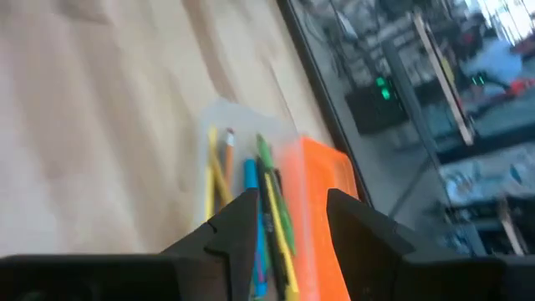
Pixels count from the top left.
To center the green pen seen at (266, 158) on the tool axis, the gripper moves 13 millimeters to the left and 59 millimeters down.
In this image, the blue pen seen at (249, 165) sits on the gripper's left.
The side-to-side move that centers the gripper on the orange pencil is 51 millimeters to the left.
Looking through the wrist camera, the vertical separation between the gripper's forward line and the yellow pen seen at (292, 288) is 159 millimeters down.
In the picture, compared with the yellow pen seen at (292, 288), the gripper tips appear higher.
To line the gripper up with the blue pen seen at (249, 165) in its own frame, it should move 30 millimeters to the left and 59 millimeters down.
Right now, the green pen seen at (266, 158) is 200 millimeters from the gripper tips.
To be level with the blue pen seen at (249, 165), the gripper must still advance 169 millimeters.
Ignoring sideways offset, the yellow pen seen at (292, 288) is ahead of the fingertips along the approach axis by 103 millimeters.
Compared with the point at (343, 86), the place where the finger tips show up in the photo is lower.
